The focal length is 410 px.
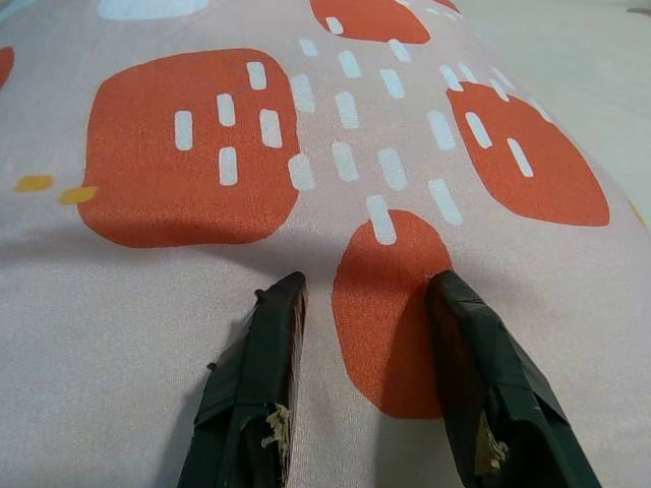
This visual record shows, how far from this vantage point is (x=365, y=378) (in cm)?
9.8

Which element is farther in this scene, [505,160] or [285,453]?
[505,160]

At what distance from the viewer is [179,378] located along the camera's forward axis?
9.2 cm

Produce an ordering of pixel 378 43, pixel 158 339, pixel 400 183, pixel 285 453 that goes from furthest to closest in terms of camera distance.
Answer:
1. pixel 378 43
2. pixel 400 183
3. pixel 158 339
4. pixel 285 453

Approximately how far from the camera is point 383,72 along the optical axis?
148 millimetres

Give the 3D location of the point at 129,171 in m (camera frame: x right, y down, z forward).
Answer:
(-0.054, -0.019, 0.113)

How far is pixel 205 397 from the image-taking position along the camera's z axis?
71 mm

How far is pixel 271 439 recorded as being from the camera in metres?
0.068

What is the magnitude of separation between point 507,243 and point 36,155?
0.136 metres

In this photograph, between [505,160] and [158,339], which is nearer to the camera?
[158,339]

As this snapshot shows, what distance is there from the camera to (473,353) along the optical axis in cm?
7.6

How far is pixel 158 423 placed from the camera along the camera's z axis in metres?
0.086

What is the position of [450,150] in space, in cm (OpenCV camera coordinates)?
(4.0, -2.9, 13.3)

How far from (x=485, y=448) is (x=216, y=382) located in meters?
0.048

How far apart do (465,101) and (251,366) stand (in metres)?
0.123

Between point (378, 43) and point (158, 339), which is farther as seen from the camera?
point (378, 43)

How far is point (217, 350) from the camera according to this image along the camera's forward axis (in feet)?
0.317

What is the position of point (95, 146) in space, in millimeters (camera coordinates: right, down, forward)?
(-66, -26, 116)

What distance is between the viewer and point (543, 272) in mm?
117

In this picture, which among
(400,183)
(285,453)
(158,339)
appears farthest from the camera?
(400,183)

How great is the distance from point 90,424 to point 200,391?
0.022 meters

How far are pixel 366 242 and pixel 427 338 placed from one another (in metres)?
0.029

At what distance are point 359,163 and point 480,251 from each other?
43 mm
